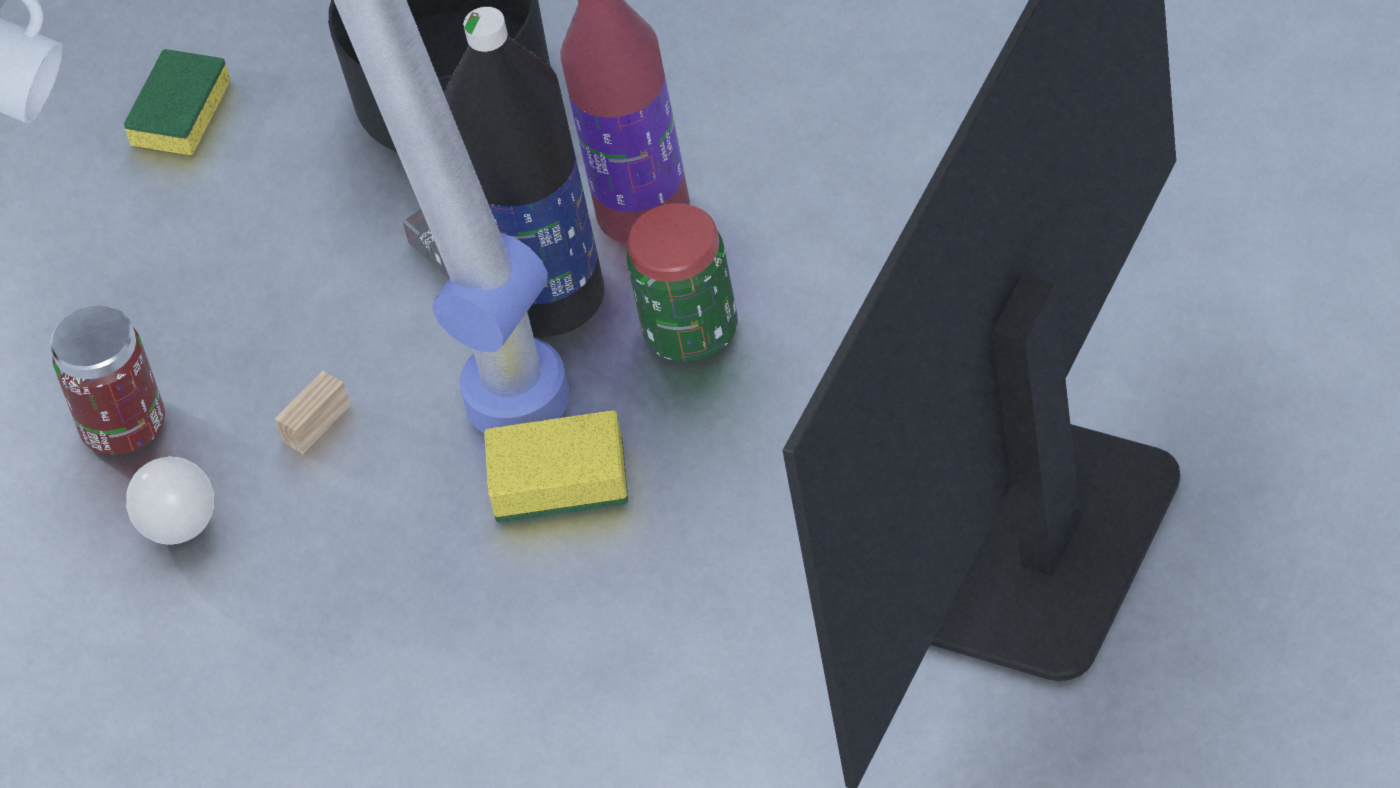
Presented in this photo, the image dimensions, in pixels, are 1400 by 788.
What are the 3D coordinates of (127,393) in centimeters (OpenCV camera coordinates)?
(-43.8, 0.0, 350.2)

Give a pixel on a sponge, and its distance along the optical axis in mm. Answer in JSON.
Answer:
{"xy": [555, 466], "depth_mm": 3447}

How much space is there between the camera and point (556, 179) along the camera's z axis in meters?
3.454

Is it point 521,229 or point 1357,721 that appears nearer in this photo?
point 1357,721

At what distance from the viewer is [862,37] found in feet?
12.249

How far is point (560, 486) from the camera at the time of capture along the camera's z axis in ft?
11.274

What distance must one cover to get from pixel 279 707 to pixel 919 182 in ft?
2.210

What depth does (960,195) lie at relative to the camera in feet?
9.921

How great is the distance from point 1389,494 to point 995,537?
0.292 metres

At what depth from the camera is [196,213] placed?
145.94 inches

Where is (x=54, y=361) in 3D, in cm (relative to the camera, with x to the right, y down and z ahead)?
(-49.4, -2.5, 350.4)

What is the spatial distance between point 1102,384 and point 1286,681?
12.20 inches

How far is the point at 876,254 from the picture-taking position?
3.585m

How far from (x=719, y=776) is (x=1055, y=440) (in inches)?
13.44

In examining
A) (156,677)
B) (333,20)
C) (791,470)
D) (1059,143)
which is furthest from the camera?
(333,20)

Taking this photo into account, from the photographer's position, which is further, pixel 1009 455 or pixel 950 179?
pixel 1009 455

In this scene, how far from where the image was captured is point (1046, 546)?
3.328m

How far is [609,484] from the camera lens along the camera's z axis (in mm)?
3439

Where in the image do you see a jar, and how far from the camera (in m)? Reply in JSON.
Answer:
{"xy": [107, 380], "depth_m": 3.485}
